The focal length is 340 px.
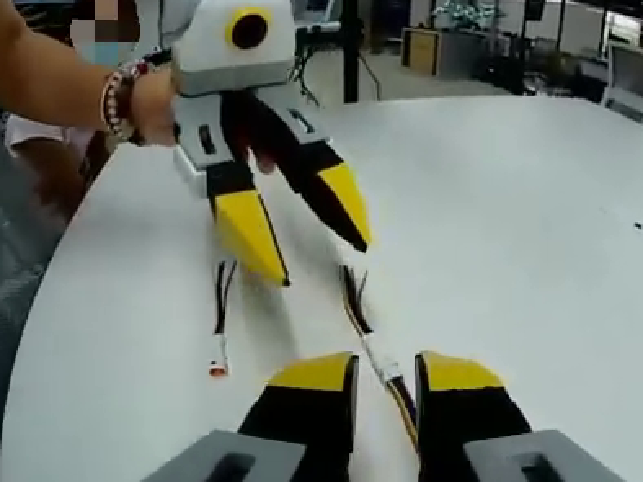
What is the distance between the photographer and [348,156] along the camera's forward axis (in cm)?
41.1

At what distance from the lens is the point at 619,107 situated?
1.367 metres

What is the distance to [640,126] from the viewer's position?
56.3 centimetres

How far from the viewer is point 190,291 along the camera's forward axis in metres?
0.240

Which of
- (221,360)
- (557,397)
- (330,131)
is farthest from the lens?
(330,131)

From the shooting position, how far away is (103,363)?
18.5cm

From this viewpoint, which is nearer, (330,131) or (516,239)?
(516,239)

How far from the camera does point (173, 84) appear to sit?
0.655 ft

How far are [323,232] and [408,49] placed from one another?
4.914 metres

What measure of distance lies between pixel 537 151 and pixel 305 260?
37.8cm

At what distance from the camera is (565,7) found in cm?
313.4

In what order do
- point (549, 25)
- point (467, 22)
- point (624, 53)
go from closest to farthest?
point (624, 53) → point (549, 25) → point (467, 22)

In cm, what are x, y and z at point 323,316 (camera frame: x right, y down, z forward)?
(0.1, 4.8, 21.7)

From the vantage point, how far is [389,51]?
16.075 ft

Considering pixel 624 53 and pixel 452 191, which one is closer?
pixel 452 191

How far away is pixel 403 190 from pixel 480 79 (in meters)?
4.804

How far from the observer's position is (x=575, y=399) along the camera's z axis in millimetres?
140

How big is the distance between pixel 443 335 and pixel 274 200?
20.8 cm

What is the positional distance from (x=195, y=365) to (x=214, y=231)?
13.7cm

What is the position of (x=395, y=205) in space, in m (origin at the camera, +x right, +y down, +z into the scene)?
(0.069, -0.033, 0.315)

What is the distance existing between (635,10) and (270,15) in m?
5.361

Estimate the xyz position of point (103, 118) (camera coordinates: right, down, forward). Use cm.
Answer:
(-18.4, -9.2, 22.9)

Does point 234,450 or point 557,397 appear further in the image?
point 557,397
